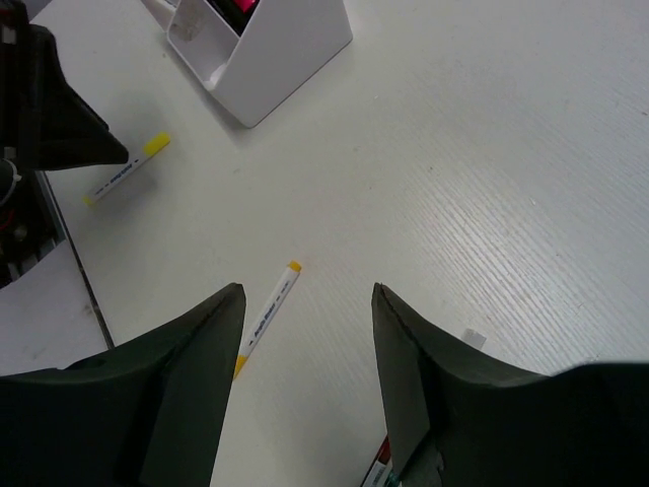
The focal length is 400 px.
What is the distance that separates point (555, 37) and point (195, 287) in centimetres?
38.7

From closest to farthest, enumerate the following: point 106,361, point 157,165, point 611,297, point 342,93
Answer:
point 106,361, point 611,297, point 342,93, point 157,165

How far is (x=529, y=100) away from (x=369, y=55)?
153 mm

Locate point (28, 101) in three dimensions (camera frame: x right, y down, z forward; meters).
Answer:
(-0.206, -0.103, 0.273)

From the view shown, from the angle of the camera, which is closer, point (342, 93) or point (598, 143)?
point (598, 143)

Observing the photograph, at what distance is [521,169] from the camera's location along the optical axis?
31.2 centimetres

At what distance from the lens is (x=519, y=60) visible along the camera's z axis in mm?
334

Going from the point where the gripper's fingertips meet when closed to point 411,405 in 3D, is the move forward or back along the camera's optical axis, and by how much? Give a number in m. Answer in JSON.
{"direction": "back", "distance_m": 0.063}

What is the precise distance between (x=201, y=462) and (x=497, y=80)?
1.169ft

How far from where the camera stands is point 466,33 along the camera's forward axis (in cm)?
35.5

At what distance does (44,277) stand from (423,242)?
1.366ft

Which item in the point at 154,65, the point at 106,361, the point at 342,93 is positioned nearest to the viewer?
the point at 106,361

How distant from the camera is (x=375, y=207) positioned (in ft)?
1.12

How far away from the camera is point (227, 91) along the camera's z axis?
34.6cm

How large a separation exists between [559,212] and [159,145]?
1.302 ft

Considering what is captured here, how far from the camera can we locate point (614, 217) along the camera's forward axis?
0.28m

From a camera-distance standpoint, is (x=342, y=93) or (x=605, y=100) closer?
(x=605, y=100)

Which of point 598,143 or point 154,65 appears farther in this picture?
point 154,65

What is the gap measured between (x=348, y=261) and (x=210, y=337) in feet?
0.78

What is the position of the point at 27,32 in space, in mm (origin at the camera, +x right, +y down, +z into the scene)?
(-194, -141, 257)

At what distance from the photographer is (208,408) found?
10.5 cm

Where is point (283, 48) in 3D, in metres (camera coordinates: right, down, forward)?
(-0.036, -0.176, 0.346)

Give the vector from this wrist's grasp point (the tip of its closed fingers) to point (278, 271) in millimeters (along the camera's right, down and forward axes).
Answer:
(-35, 3, 208)

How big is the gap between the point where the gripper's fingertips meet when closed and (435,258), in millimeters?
192

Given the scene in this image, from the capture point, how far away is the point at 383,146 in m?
0.35

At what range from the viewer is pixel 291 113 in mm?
395

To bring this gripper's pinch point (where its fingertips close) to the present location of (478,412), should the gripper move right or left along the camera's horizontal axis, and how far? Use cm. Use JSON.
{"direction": "right", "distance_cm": 2.6}
